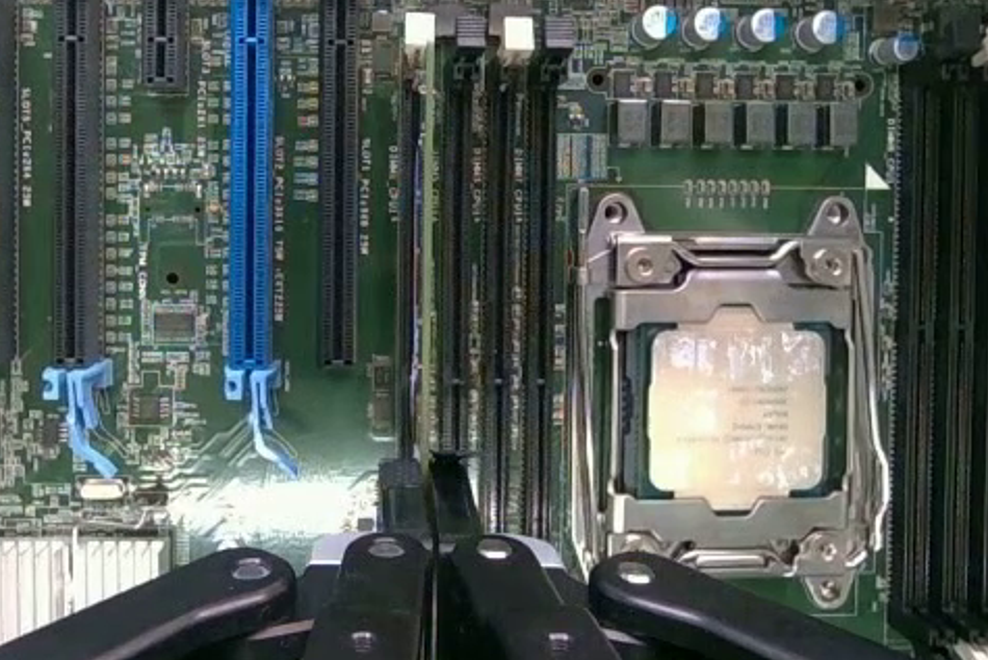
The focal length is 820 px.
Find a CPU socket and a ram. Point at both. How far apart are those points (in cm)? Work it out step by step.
CPU socket: at (733, 384), depth ≈ 19.6 cm
Ram: at (419, 263), depth ≈ 19.5 cm
Gap in the image plane ≈ 8.1 cm
Depth gap = 19.6 - 19.5 = 0.1 cm
Straight-line distance = √(gap in the image plane² + depth gap²) = √(8.1² + 0.1²) = 8.1 cm
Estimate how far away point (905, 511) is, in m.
0.20
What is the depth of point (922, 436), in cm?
20.2
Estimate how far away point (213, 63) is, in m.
0.20
